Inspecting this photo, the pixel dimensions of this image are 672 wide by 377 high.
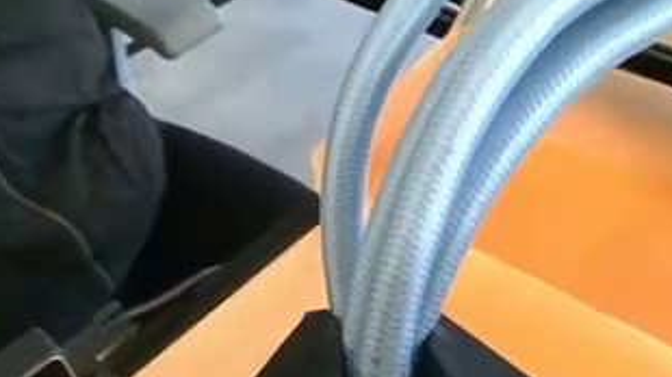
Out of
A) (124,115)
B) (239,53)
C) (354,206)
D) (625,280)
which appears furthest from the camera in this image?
(239,53)

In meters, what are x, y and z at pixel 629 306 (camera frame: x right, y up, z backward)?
(0.174, -0.070, -0.418)

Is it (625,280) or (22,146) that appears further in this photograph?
(22,146)

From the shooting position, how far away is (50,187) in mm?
529

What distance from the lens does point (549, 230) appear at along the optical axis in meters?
0.46

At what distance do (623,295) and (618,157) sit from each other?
0.10 m

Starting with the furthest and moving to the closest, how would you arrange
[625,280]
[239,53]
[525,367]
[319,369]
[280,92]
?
[239,53] > [280,92] > [625,280] > [525,367] > [319,369]

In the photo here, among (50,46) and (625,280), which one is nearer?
(625,280)

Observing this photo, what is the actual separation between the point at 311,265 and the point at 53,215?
0.21 m

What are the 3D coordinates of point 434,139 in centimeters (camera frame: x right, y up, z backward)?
(1.3, 0.6, -9.2)

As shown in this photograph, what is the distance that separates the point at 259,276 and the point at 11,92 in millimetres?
231

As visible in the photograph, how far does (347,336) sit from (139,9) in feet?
2.33

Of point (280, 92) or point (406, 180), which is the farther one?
point (280, 92)

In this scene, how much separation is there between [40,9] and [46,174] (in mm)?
121

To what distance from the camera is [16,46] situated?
49.9 centimetres

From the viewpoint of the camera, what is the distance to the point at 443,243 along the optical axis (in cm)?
9.2

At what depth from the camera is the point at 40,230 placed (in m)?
0.52

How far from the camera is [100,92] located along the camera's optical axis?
0.57m

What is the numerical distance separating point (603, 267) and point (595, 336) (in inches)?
4.72

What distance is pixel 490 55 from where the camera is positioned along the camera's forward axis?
0.09m

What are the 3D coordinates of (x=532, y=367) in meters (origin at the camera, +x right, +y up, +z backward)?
(0.105, -0.096, -0.375)

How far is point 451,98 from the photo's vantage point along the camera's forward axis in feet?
0.30

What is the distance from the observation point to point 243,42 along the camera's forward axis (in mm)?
1867
